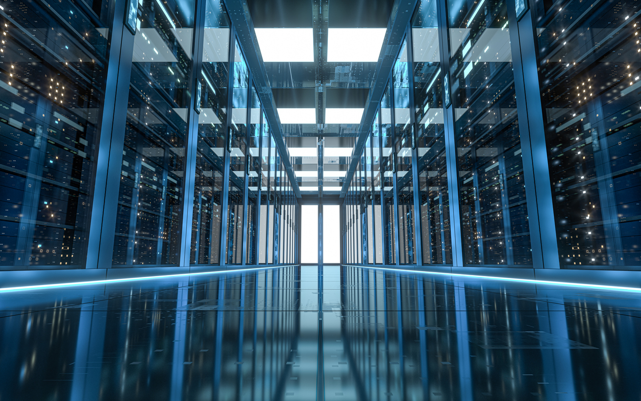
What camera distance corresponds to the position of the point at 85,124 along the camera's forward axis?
3.40 meters

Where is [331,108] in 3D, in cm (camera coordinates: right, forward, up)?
(44, 1236, 362)

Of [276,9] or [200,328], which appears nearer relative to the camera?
[200,328]

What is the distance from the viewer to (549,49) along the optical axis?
3439 mm

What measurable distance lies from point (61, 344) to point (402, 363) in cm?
77

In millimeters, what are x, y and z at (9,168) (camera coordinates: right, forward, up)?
(-2605, 2637, 271)

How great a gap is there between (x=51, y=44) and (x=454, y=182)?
225 inches

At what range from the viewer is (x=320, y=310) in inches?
52.1

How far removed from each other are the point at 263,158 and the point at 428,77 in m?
7.65

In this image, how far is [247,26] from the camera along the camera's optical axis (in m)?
8.29

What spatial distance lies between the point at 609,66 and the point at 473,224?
2.81m

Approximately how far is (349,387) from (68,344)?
0.68 meters

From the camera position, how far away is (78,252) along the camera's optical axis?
3.20 metres

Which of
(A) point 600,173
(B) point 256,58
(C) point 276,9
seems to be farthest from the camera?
(B) point 256,58

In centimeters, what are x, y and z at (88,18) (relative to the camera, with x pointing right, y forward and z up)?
(-254, 345, 199)

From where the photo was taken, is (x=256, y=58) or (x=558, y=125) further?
(x=256, y=58)

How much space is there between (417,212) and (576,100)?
4.62m

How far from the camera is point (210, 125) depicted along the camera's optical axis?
6910mm

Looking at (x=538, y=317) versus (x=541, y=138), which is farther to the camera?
(x=541, y=138)

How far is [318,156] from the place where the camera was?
1755 cm

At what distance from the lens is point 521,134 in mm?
3711

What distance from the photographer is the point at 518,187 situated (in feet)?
12.7

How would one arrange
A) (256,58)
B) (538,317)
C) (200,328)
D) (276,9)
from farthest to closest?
(256,58), (276,9), (538,317), (200,328)
